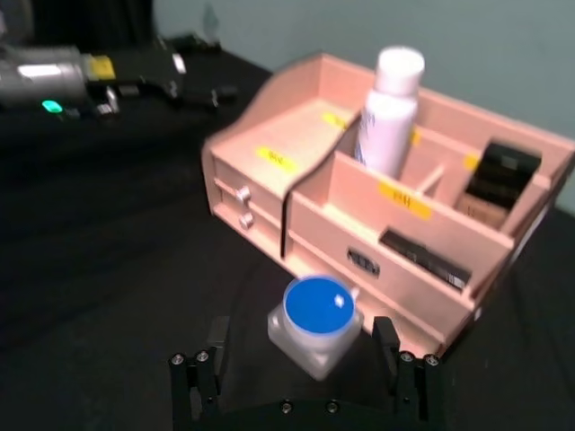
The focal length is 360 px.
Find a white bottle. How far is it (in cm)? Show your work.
Position in the image: (387, 113)
Opposite edges: (375, 170), (406, 48)
Apparent size = sqrt((406 - 375)**2 + (170 - 48)**2) = 126 px
Real size ~ 10.0 cm
Depth = focal length * real size / apparent size = 360 * 10.0 / 126 = 28.6 cm
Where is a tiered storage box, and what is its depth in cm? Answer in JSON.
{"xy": [269, 135], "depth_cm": 38.2}
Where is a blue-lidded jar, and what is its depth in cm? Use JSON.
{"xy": [315, 323], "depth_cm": 25.4}
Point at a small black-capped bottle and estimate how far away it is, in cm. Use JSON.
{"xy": [499, 179], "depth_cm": 26.0}
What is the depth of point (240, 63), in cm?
74.8
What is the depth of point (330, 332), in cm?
24.9
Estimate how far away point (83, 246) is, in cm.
37.0
